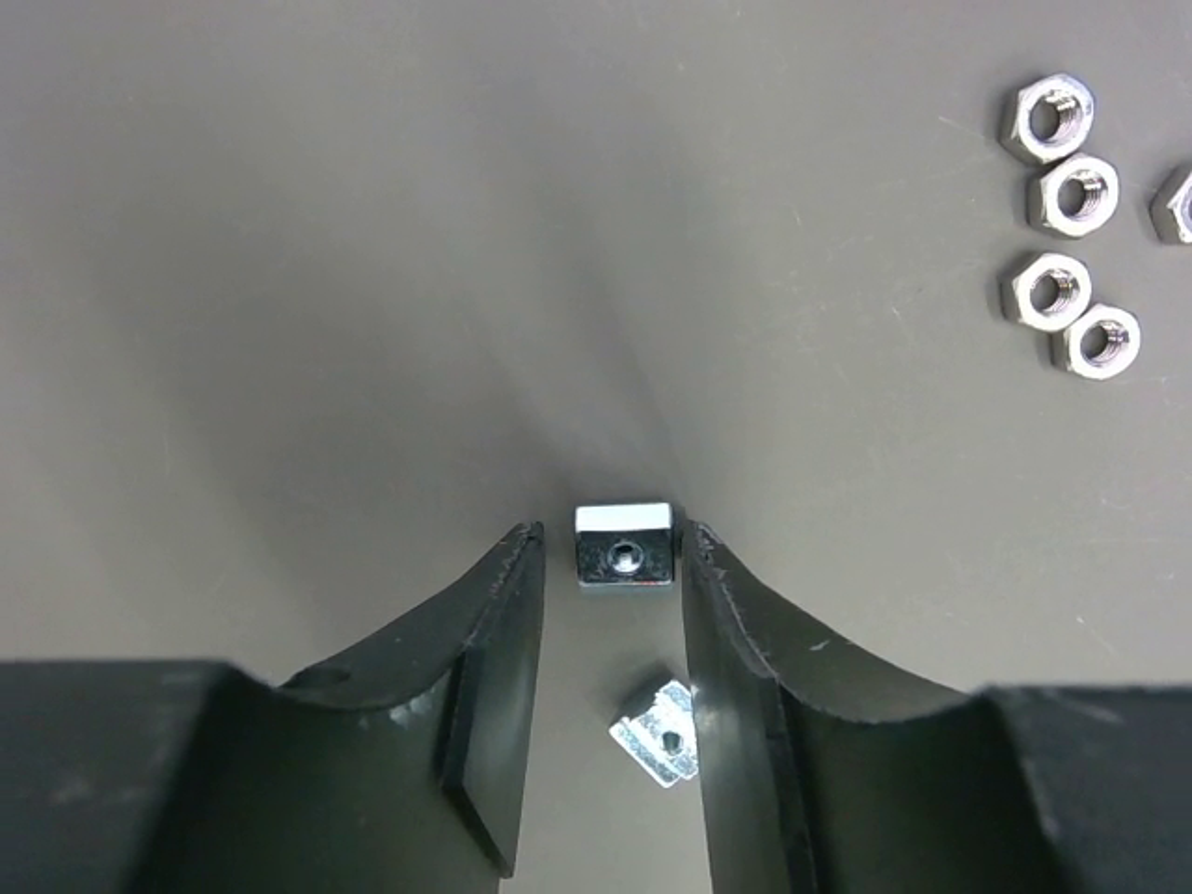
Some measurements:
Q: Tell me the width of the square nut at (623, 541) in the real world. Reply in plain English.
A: 19 millimeters wide.
